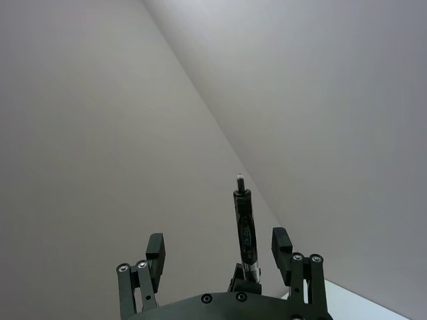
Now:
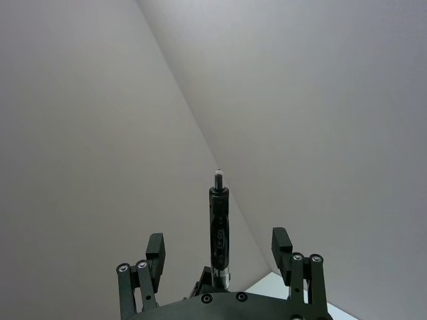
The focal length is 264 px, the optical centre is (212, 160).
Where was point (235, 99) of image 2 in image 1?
[254, 98]
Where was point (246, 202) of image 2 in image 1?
[273, 199]
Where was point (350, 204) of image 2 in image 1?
[377, 194]
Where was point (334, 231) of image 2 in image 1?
[363, 223]
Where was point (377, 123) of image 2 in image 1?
[397, 111]
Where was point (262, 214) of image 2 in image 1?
[289, 209]
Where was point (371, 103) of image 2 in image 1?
[388, 92]
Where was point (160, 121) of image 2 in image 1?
[183, 126]
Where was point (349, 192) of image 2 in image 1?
[375, 183]
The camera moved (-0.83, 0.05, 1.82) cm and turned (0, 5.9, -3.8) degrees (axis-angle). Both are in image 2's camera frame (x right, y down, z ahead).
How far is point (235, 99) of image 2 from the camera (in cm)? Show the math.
Same point in image 1: (254, 98)
Lens distortion: small
With the camera's turn undone = (254, 98) rotated by (0, -5.9, 3.8) degrees = (230, 101)
Disparity in x = 230 - 235 = -5 px, too small to triangulate
Estimated depth: about 57.7 cm
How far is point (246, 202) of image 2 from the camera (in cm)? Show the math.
Same point in image 1: (273, 199)
Lens distortion: small
With the camera's turn undone = (273, 199) rotated by (0, -5.9, 3.8) degrees = (242, 201)
Disparity in x = 242 - 246 = -4 px, too small to triangulate
Estimated depth: about 76.2 cm
